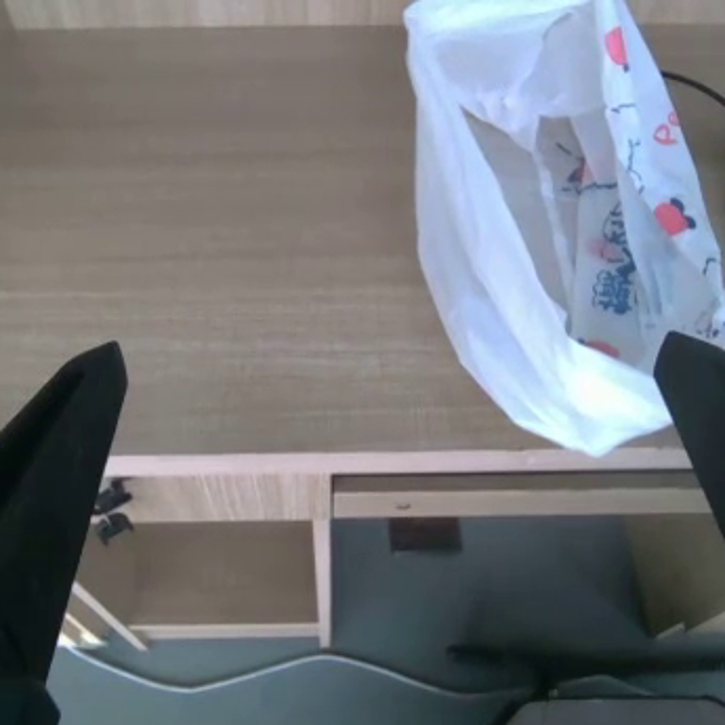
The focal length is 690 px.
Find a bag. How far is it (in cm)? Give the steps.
Pixel: (568, 251)
Edges: (420, 254), (694, 172)
Span in pixels = √((694 - 420)² + (254 - 172)²) = 286 px
True span ≈ 20.0 cm
Distance from the camera = focal length × true span / span in pixels = 690 × 20.0 / 286 = 48.3 cm
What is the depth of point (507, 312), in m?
0.383
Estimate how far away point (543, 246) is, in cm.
52.4
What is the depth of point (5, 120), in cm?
60.2
